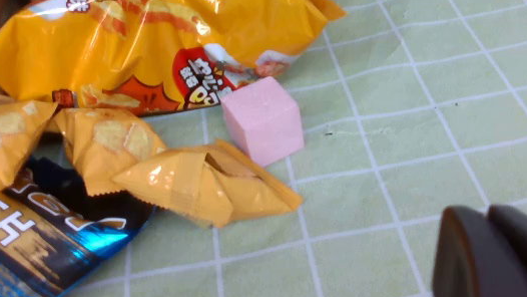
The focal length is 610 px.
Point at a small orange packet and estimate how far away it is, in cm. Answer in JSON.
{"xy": [212, 185], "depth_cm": 31.6}
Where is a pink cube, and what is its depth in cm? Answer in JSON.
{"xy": [264, 120], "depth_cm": 34.0}
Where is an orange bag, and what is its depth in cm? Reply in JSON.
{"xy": [187, 19], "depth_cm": 37.0}
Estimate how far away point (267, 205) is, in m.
0.33
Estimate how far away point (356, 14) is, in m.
0.45
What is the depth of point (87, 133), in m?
0.34
